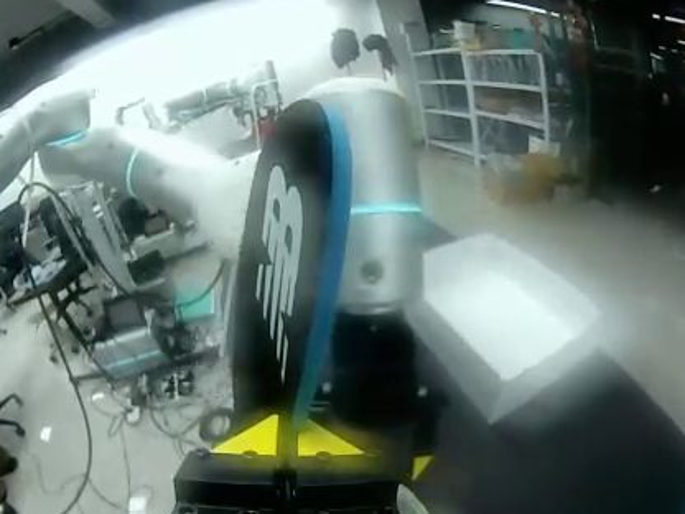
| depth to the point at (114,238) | 1.75m |
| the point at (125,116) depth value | 2.73m |
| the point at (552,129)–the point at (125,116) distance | 4.08m |
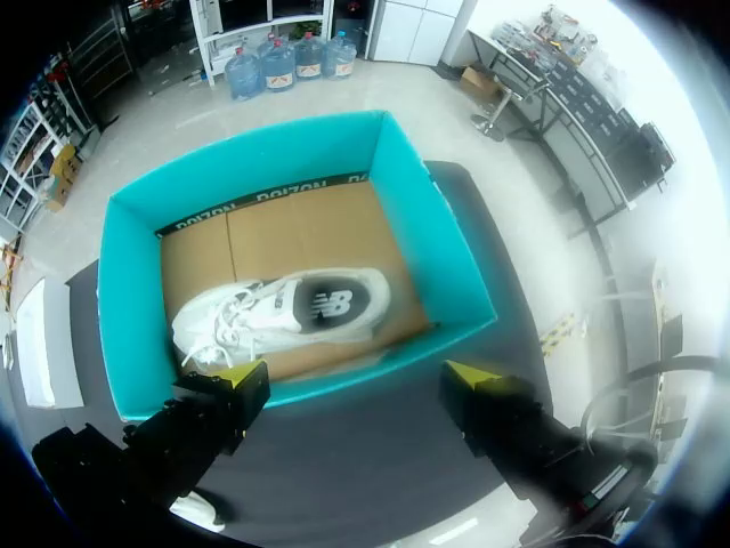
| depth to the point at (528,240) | 1.42m |
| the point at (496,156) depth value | 1.61m |
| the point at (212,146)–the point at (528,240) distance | 1.85m |
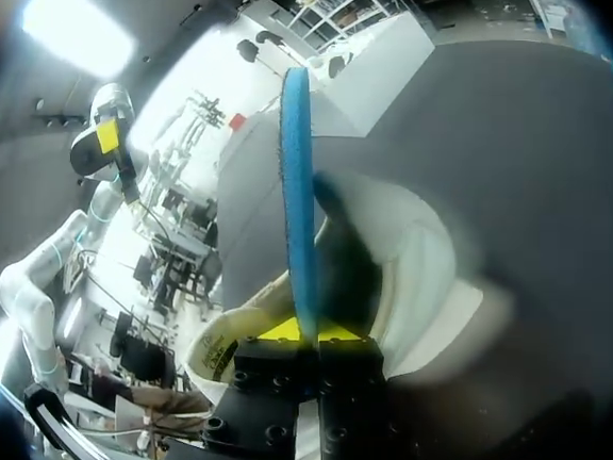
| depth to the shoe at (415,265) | 0.10m |
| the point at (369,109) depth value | 0.30m |
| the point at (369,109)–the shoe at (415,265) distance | 0.29m |
